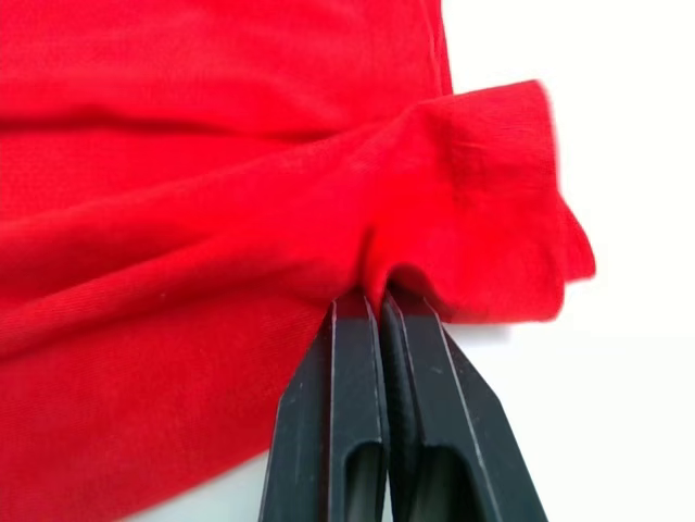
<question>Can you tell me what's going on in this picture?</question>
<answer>A gripper's two dark jaws are pinching a piece of bright red cloth, bunching it up into folds. The cloth spreads off to the left, and a hemmed end sticks out on the right. The background is plain white.</answer>
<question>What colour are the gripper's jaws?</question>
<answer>Black or dark grey</answer>
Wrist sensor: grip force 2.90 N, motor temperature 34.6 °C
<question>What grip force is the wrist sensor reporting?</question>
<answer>The reported grip force is 2.90 N.</answer>
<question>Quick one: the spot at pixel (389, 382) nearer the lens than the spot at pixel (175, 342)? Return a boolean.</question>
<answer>true</answer>
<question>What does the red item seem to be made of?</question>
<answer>Soft woven or knitted fabric</answer>
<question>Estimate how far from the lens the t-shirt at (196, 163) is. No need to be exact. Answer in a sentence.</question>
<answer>The camera is 0.10 metres from the t-shirt at (196, 163).</answer>
